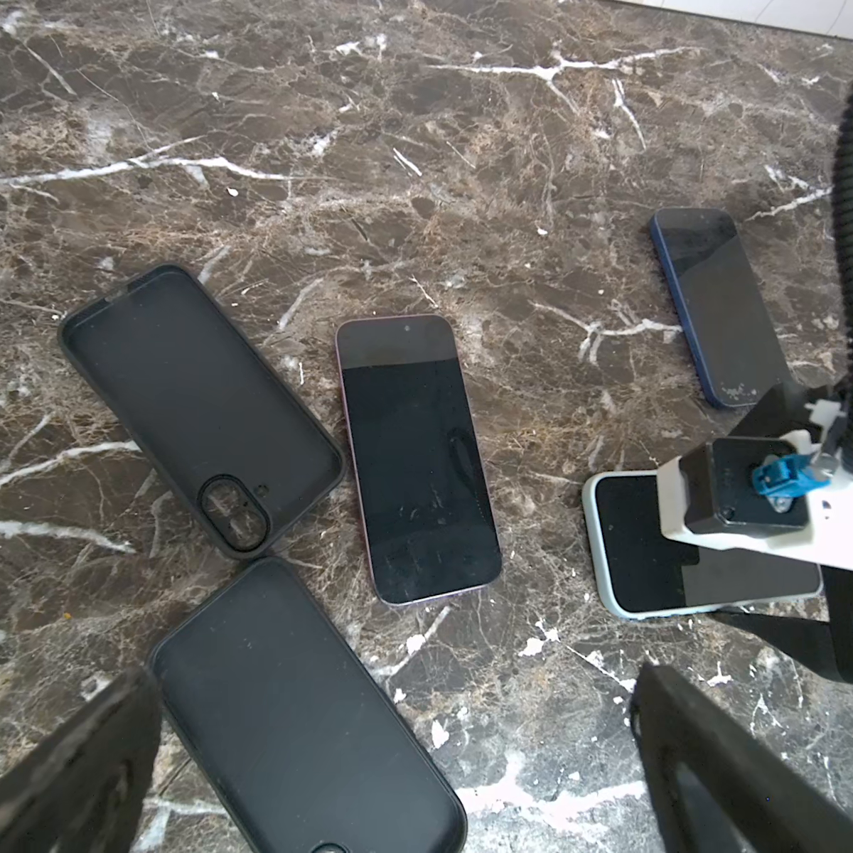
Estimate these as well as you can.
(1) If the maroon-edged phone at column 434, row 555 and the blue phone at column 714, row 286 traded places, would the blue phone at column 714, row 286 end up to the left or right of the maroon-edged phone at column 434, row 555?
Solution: left
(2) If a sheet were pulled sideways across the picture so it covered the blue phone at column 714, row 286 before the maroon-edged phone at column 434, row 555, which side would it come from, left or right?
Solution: right
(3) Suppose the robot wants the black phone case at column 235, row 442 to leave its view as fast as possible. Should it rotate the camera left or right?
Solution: right
